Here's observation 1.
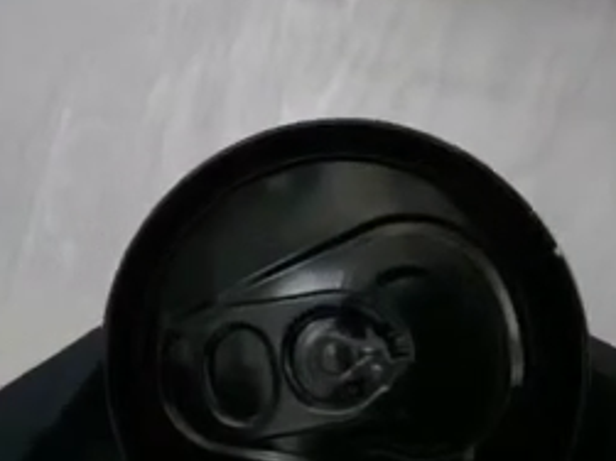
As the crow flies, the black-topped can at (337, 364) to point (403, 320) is 1 cm.
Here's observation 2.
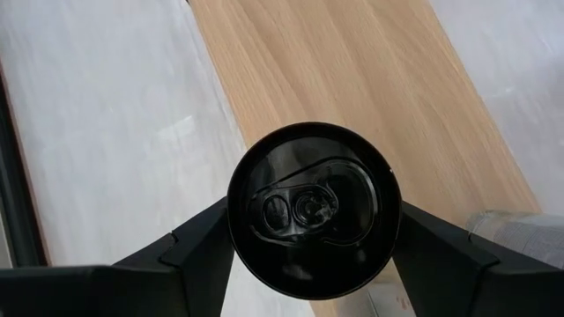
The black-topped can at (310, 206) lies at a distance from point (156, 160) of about 23 cm.
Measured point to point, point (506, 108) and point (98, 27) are 40 cm apart.
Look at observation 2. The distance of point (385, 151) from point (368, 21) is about 10 cm.
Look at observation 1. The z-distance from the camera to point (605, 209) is 23 cm.
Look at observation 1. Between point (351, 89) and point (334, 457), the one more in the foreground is point (334, 457).
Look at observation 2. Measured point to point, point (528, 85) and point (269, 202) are 26 cm apart.
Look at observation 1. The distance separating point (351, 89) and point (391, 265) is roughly 16 cm.
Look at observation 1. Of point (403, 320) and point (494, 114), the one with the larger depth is point (494, 114).
